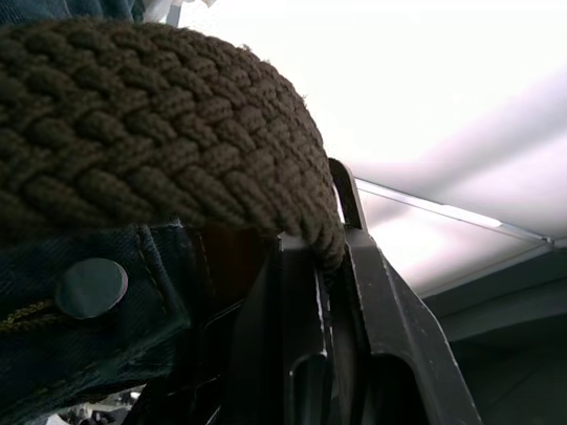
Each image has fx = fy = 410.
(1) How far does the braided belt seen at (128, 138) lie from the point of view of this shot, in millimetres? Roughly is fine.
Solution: 57 mm.
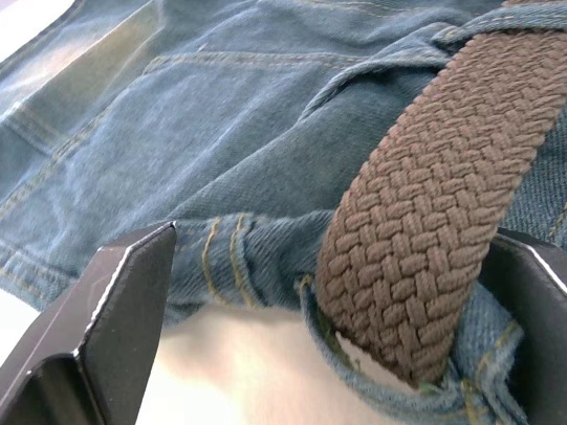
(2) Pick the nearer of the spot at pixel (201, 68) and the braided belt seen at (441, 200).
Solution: The braided belt seen at (441, 200).
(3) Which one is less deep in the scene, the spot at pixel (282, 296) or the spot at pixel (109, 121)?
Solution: The spot at pixel (282, 296).
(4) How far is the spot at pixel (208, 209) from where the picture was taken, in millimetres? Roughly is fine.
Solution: 127 mm.
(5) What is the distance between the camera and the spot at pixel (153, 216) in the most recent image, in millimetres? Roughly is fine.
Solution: 155 mm.
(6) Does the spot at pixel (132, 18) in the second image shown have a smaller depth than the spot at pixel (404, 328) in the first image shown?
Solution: No.
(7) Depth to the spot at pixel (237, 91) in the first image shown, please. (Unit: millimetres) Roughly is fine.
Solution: 66 mm.
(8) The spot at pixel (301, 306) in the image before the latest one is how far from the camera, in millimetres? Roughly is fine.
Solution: 68 mm.
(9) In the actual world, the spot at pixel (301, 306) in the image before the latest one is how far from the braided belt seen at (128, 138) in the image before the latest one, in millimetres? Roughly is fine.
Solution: 37 mm.
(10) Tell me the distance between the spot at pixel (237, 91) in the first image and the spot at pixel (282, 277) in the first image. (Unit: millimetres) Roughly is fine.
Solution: 32 mm.
